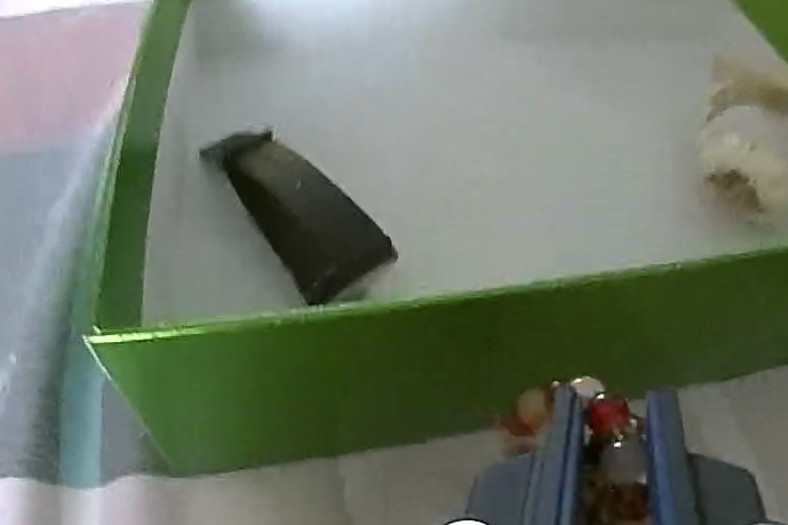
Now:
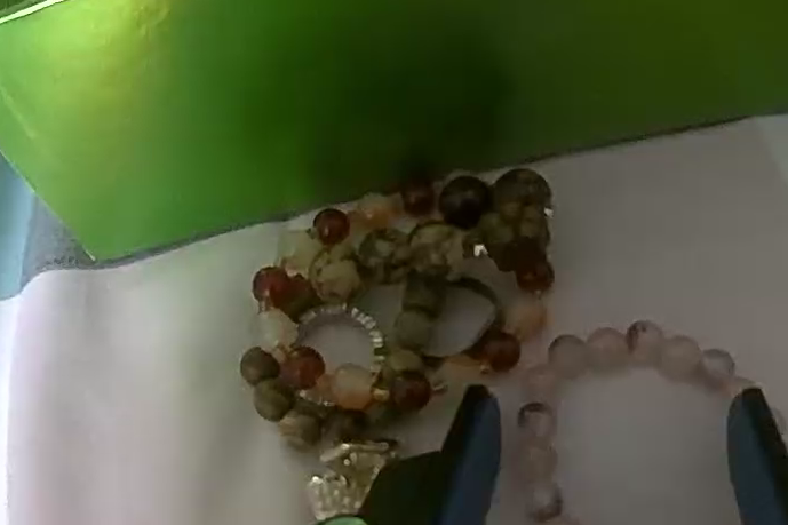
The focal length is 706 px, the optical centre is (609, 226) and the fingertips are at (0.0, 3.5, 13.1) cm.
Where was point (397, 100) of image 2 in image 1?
[422, 394]
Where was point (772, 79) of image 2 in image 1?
[693, 367]
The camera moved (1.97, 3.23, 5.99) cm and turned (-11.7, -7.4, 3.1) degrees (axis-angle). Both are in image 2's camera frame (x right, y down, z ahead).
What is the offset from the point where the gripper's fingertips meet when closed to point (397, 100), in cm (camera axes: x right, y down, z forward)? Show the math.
Same point in image 1: (422, 394)
Lens distortion: too large to triangulate
Estimated depth ≈ 12.8 cm
Right of the camera ≈ -4.0 cm
Down from the camera ≈ -2.4 cm
From the fingertips = (right, down, depth) - fingertips = (-4.0, -2.4, 12.8) - (0.0, 3.5, 13.1) = (-4.0, -5.9, -0.3) cm
Between the fingers? no
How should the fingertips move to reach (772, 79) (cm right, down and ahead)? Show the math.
Same point in image 1: (693, 367)
Lens distortion: small
With the camera's turn undone = (693, 367) rotated by (11.7, 7.4, -3.1) degrees = (789, 215)
Shift in y = 215 - 79 = 136 px
Pixels from centre = 215 - 226 = -11 px
Depth = (focal length × move down - pixels from centre × move ahead) / shift = (706 × 3.23 - (-11) × 5.99) / 136 = (2280.38 - (-65.89)) / 136 = 2346.27 / 136 = 17.3 cm
Right of the camera = (x - centre x) × depth / focal length = (772 - 609) × 17.3 / 706 = 4.0 cm
Down from the camera = (y - centre y) × depth / focal length = (79 - 226) × 17.3 / 706 = -3.6 cm
From the fingertips = (right, down, depth) - fingertips = (4.0, -3.6, 17.3) - (0.0, 3.5, 13.1) = (4.0, -7.1, 4.2) cm
Between the fingers? no
